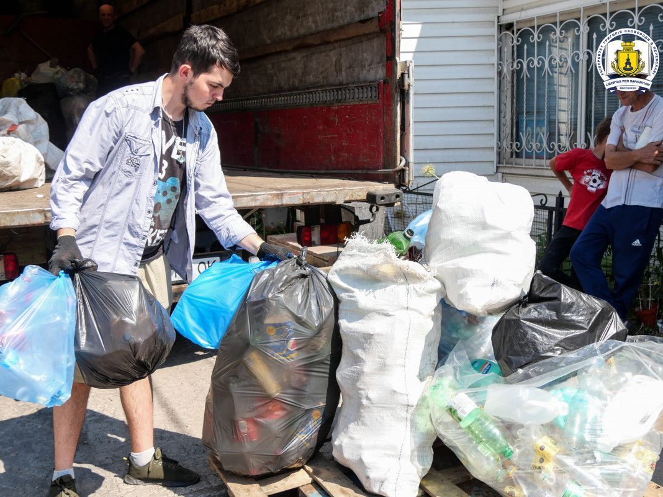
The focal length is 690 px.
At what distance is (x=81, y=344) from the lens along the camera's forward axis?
7.16 feet

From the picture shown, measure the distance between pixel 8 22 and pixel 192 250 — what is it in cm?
563

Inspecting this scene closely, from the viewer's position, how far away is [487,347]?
2.63 m

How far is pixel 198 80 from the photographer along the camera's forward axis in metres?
2.56

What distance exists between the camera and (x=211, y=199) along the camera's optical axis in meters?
2.92

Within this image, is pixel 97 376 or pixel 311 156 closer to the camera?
pixel 97 376

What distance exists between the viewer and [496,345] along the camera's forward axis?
7.87 ft

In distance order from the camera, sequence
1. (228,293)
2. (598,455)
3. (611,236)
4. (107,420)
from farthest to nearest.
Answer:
(611,236) → (107,420) → (228,293) → (598,455)

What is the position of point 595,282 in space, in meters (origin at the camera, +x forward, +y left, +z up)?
(4.38, -1.66, -0.21)

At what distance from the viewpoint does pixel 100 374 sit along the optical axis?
2.22m

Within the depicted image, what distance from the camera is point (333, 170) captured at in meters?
4.66

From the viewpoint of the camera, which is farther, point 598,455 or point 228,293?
point 228,293

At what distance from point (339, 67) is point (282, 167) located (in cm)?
99

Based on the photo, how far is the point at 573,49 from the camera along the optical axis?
6.50 metres

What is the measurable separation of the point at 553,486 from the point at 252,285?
118 cm

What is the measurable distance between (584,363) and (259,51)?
4027 millimetres

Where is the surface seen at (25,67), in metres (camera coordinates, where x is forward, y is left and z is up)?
(7.28, 3.25, 1.92)

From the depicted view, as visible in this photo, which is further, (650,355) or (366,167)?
(366,167)

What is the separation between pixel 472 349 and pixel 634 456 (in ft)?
2.25

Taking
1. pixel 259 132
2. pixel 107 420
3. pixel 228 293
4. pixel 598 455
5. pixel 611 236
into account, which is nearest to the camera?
pixel 598 455

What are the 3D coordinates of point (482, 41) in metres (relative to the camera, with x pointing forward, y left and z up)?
(7.32, -1.60, 2.19)

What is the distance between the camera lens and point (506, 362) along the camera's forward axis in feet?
7.70

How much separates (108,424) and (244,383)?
1.32 meters
